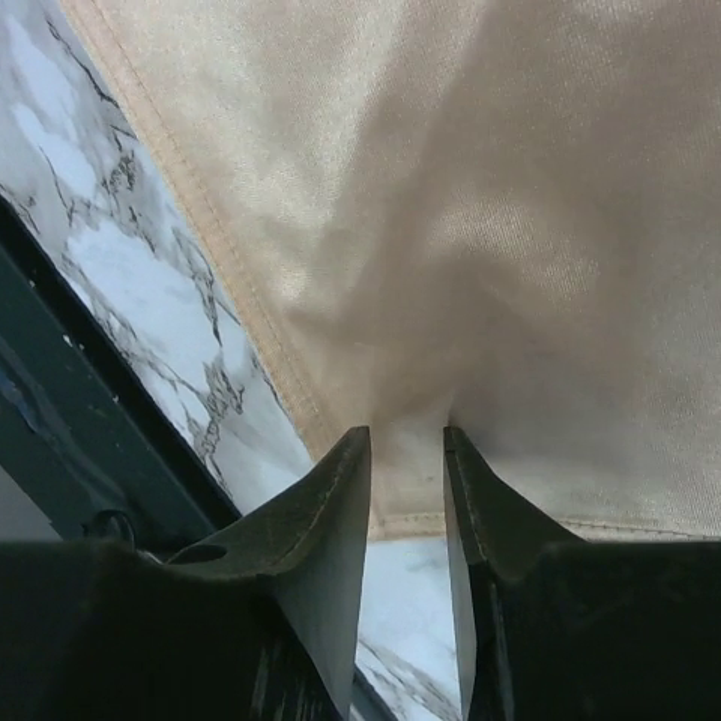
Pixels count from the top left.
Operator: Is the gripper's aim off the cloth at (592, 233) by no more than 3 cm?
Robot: no
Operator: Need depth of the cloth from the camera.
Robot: about 10.8 cm
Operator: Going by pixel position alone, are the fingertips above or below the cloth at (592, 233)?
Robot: below
